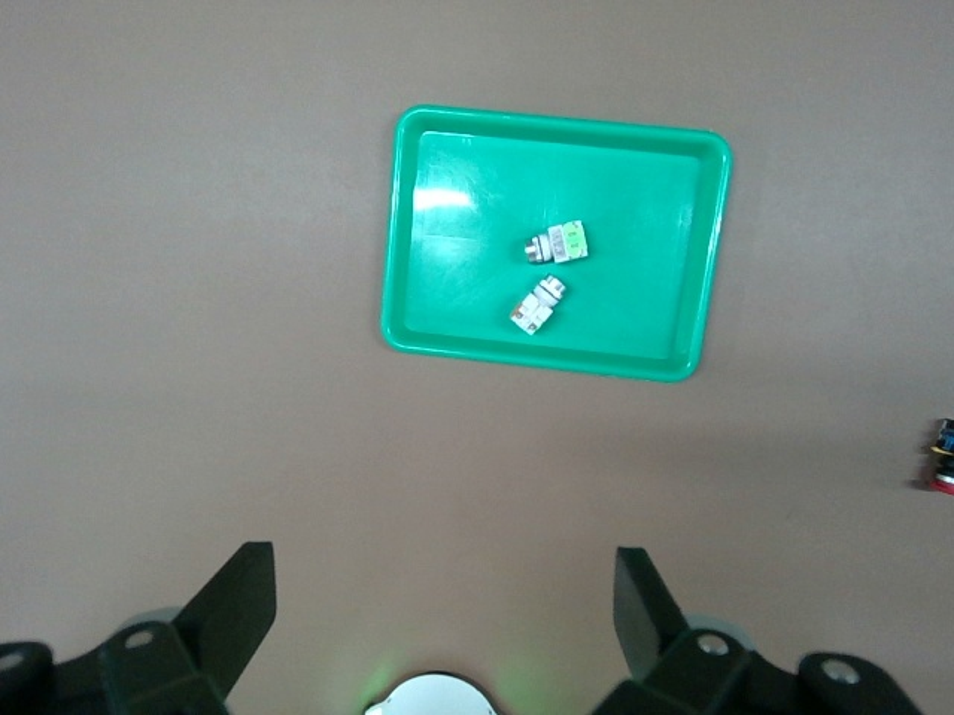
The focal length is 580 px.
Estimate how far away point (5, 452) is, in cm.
69.9
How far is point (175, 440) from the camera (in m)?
0.68
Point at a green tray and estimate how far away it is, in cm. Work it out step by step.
Location: (447, 313)
Edge pixels: (387, 227), (715, 259)
Size in pixels = √((715 − 387)² + (259 − 227)²) = 330 px
Physical size ≈ 33.7 cm
Depth = focal length × physical size ÷ size in pixels = 580 × 33.7 ÷ 330 = 59.2 cm
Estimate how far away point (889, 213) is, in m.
0.59
